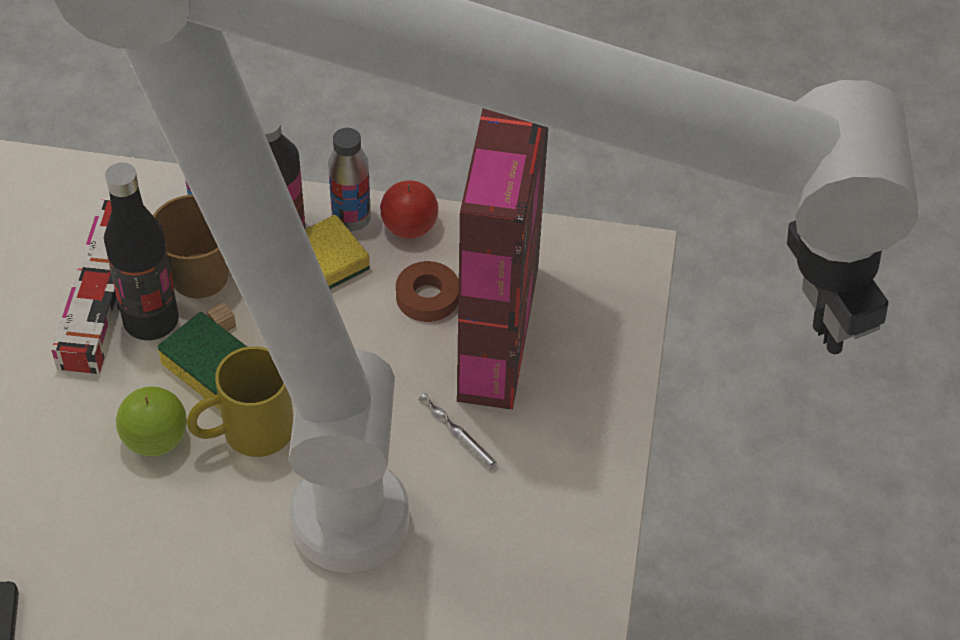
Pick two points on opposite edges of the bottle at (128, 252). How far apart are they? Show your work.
Real span ≈ 5.8 cm
Opposite edges: (108, 257), (165, 245)
Span in pixels = √((165 − 108)² + (257 − 245)²) = 58 px
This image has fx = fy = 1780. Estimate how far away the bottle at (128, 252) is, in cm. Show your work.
Depth = focal length × real span ÷ span in pixels = 1780 × 5.8 ÷ 58 = 178.0 cm
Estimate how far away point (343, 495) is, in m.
1.66
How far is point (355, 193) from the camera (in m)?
1.95
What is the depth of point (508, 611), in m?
1.71
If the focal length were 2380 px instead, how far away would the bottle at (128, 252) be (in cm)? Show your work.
Depth = focal length × real span ÷ span in pixels = 2380 × 5.8 ÷ 58 = 238.0 cm
